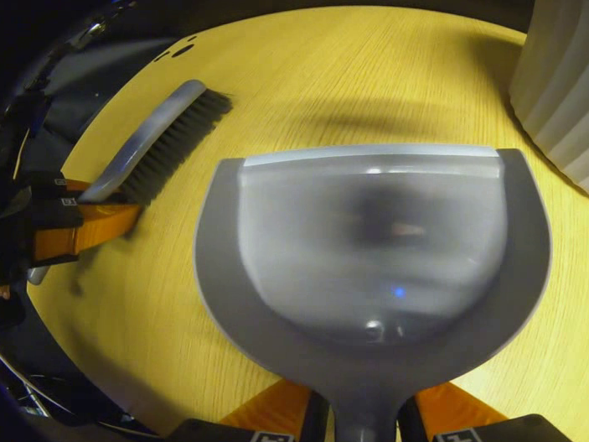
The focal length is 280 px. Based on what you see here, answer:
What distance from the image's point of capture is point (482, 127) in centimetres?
15.5

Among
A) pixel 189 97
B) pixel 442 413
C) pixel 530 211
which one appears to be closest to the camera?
pixel 442 413

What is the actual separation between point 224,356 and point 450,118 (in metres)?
0.258

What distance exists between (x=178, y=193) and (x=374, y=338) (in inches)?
7.95

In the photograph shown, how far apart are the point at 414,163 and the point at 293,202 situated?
8.0 cm

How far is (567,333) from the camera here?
85mm

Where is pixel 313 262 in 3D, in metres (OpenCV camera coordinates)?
(0.011, 0.029, 0.160)

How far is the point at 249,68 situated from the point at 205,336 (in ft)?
0.993

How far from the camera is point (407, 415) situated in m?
0.070

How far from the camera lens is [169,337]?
182 millimetres

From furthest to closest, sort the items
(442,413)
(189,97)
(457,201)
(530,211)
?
(189,97) > (457,201) > (530,211) > (442,413)

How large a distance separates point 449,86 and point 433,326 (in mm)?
216

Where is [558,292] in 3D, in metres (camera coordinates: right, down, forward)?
(0.160, 0.046, 0.099)

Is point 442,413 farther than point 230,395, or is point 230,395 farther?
point 230,395

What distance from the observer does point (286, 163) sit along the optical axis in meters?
0.173

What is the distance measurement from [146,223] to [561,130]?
330mm

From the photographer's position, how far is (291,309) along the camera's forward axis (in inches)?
6.06

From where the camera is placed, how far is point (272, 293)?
0.528 feet

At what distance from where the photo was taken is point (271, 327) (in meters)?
0.141

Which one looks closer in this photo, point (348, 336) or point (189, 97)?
point (348, 336)

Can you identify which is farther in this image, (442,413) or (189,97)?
(189,97)

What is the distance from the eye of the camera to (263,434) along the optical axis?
0.058 metres

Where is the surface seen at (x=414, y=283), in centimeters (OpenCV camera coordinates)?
(6.8, 4.0, 13.7)
